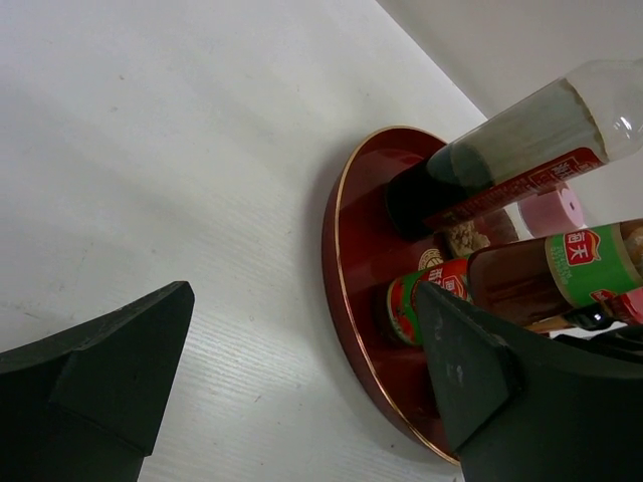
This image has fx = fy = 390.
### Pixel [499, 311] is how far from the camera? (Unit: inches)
Its depth is about 8.9 inches.

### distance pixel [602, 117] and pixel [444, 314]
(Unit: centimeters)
Roughly 19.5 centimeters in a straight line.

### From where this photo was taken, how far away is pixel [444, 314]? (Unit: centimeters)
I'd say 11.7 centimeters.

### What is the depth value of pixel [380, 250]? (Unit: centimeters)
Close to 32.3 centimeters.

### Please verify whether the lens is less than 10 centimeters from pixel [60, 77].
no

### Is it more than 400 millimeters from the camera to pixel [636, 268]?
no

